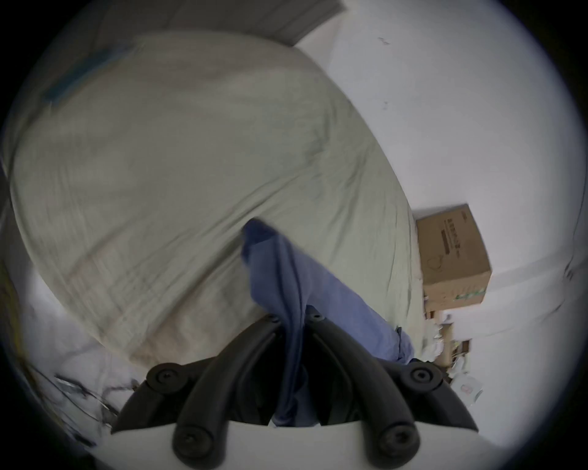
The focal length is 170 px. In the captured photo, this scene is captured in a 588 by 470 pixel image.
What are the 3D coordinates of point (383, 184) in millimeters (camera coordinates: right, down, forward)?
(347, -200, 604)

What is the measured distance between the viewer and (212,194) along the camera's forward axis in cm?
14.5

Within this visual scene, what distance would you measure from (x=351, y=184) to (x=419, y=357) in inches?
39.43

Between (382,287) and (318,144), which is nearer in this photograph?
(318,144)

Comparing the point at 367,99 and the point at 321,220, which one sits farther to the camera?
the point at 367,99

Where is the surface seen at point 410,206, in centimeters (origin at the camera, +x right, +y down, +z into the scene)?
(91.6, -23.0, 116.9)

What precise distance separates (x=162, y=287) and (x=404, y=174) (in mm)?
1330

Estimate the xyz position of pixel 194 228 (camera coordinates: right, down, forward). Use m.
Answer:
(-0.082, -0.006, 0.128)

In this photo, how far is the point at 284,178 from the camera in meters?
0.22

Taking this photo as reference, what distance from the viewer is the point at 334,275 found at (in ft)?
0.79

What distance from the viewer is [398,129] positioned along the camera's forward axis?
0.80 meters

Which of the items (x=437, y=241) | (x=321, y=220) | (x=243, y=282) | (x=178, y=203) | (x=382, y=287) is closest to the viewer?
(x=178, y=203)

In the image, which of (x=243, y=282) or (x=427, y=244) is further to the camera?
(x=427, y=244)

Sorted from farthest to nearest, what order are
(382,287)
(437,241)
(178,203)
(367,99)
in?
(437,241) > (367,99) > (382,287) > (178,203)

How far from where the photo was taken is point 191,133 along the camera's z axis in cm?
13.7

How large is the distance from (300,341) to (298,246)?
0.13m

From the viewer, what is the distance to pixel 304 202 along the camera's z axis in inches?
9.18

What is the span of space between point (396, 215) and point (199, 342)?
754 millimetres

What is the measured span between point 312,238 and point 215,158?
15.1 cm

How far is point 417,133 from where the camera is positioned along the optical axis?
2.490 ft

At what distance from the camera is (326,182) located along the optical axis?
28.9cm

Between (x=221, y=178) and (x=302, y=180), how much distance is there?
0.400 feet

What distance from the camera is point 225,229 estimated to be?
0.15 metres
